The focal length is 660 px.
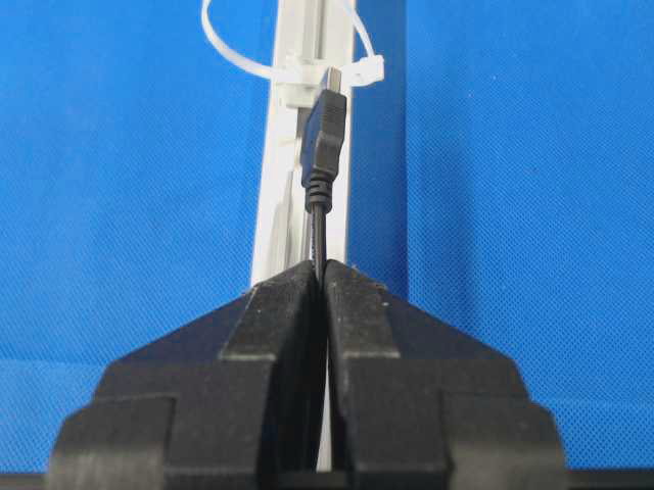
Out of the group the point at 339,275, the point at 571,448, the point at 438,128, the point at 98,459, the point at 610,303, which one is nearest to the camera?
the point at 98,459

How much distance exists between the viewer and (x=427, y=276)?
23.1cm

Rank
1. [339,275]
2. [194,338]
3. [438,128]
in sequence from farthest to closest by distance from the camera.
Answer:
1. [438,128]
2. [339,275]
3. [194,338]

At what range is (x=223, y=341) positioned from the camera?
0.290ft

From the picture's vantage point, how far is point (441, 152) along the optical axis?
0.254 metres

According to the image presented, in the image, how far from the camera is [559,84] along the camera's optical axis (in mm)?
270

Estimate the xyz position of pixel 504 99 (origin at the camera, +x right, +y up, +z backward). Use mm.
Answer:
(73, 62, -266)

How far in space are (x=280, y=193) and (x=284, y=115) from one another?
1.18 inches

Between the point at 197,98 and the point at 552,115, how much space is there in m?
0.141

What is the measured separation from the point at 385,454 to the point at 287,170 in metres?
0.160

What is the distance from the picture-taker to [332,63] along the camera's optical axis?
9.01 inches

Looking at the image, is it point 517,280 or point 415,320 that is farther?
point 517,280

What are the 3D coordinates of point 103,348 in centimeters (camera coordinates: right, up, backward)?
(-7.2, -3.1, -21.8)

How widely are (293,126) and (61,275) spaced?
95 mm

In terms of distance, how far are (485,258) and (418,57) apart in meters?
0.093

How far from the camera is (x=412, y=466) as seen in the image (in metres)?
0.064

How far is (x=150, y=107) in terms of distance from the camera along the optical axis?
26.1 cm

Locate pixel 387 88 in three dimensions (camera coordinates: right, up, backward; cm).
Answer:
(2.6, 6.7, -26.6)

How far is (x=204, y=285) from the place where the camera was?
0.228 m

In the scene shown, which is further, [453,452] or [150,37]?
[150,37]

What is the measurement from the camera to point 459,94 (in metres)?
0.266
